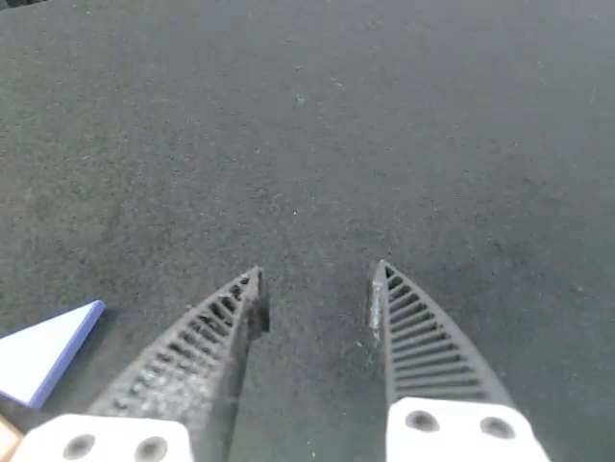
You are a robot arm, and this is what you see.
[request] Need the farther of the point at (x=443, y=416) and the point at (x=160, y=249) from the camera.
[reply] The point at (x=160, y=249)
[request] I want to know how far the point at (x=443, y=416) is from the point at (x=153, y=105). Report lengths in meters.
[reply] 0.258 m
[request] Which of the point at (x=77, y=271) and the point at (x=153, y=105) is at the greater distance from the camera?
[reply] The point at (x=153, y=105)
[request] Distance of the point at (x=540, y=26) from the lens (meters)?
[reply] 0.309 m
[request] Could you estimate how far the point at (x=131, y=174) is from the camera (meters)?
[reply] 0.248 m
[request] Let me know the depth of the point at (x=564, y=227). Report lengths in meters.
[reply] 0.222 m
